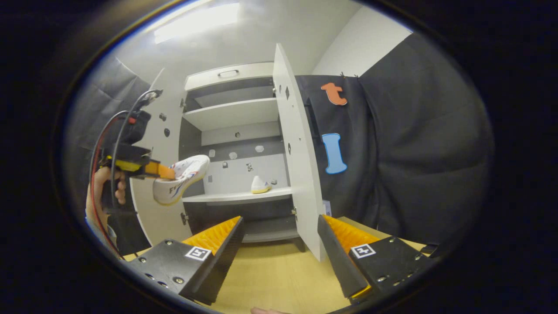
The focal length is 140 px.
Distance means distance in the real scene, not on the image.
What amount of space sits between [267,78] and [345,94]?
0.740 metres

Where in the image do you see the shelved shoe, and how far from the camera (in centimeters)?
[260,185], 53.1 centimeters

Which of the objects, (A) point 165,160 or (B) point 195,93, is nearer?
(A) point 165,160

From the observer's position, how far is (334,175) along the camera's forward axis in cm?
90.2

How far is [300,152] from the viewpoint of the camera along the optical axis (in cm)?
31.9

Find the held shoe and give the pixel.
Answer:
(181,179)

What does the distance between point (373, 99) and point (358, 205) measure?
98.1 cm

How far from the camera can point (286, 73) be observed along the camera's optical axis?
0.323m

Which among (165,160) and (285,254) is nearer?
(165,160)

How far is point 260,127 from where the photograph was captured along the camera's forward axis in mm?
840

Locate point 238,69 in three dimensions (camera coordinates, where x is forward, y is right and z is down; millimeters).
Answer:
(603, -233, -574)

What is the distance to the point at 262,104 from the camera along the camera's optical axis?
634 millimetres

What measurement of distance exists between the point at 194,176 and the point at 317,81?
121.5cm

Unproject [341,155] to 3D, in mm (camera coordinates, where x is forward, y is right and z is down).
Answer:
(918, 440, -38)

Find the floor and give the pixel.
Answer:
[279, 279]

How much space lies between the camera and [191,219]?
0.494 metres

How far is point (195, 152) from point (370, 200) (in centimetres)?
130.6

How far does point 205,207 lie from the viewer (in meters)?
0.690

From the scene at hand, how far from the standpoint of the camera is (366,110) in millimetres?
923

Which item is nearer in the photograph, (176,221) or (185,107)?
(176,221)
